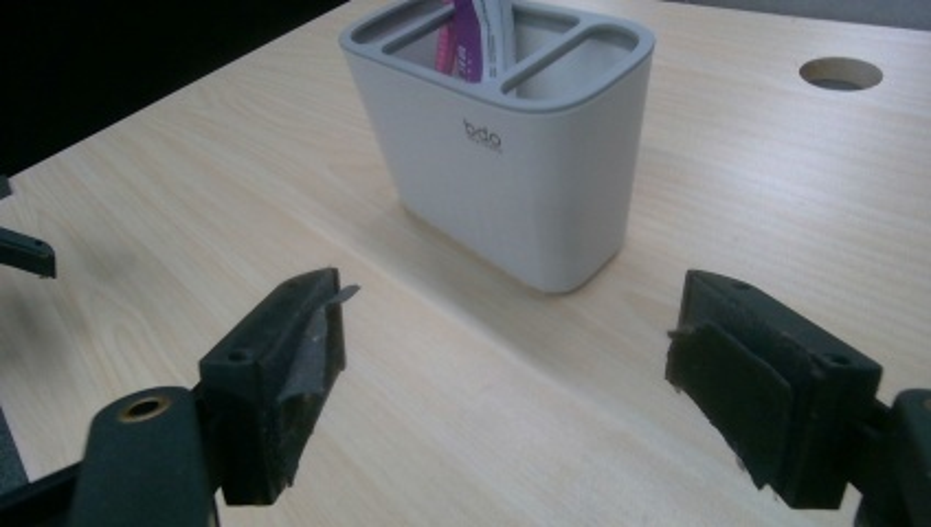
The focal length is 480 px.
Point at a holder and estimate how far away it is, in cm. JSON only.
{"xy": [517, 165], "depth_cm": 19.4}
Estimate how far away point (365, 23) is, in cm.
24.9
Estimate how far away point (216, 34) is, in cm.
57.5
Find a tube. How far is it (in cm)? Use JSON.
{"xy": [473, 25], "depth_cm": 23.5}
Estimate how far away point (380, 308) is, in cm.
26.6
